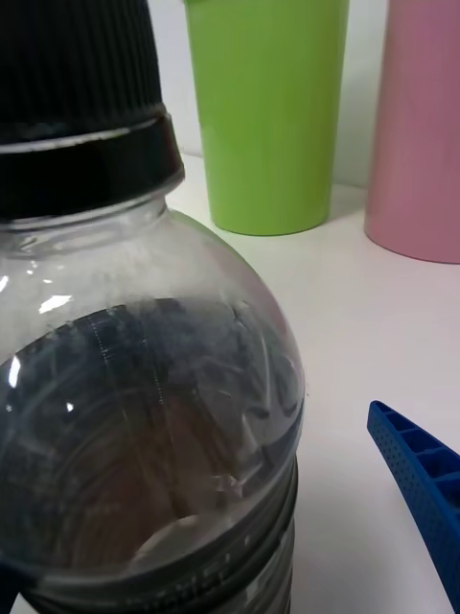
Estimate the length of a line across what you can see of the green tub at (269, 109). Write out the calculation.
Real size ~ 14.5 cm
Opposite edges: (198, 118), (337, 118)
Apparent size = 337 - 198 = 139 px
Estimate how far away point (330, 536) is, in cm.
16.0
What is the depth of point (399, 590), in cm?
14.2
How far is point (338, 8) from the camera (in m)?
0.323
